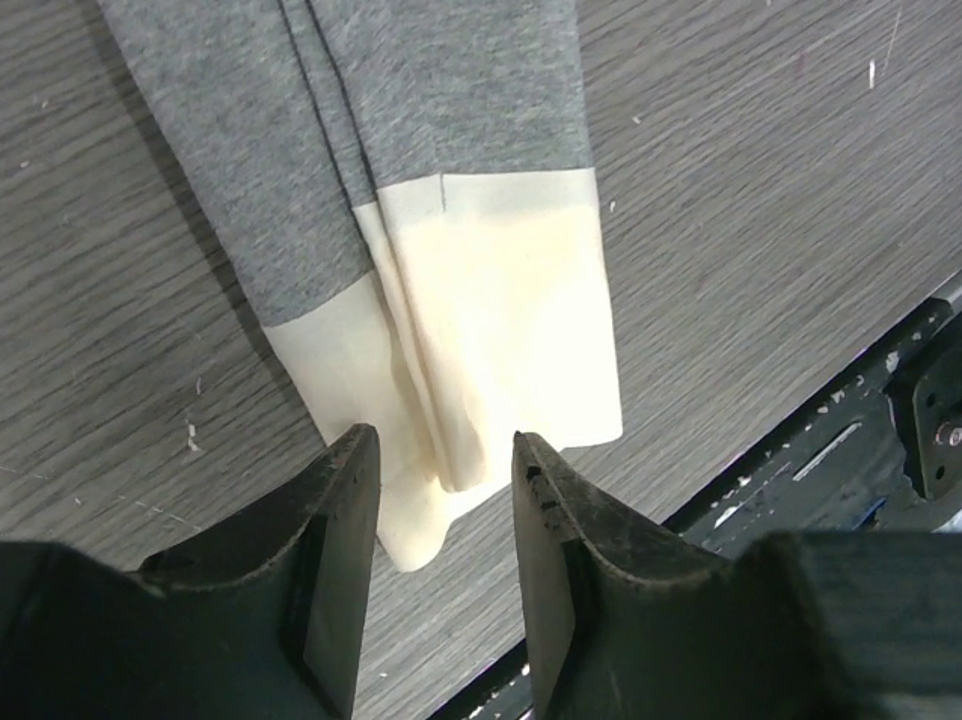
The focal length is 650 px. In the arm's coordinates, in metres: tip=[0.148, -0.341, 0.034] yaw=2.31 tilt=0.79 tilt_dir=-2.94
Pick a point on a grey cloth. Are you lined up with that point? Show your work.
Grey cloth: pixel (327, 98)
Where the gripper would land if it went straight down: (428, 433)
Offset right in the image ≈ -0.021 m
Offset up in the image ≈ 0.075 m
Image right, in the arm's axes = (cos(yaw), sin(yaw)) = (cos(2.31), sin(2.31)) = (-0.674, 0.739)
Image up, in the arm's axes = (-sin(yaw), cos(yaw)) = (-0.739, -0.674)
Move = offset right * image right + offset up * image up = -0.021 * (-0.674, 0.739) + 0.075 * (-0.739, -0.674) = (-0.041, -0.066) m
Goal = tip + move = (0.148, -0.341) + (-0.041, -0.066) = (0.107, -0.407) m
Distance to move = sqrt((-0.041)^2 + (-0.066)^2) = 0.078 m
Lined up (within 0.02 m)? 0.078 >= 0.02, so no
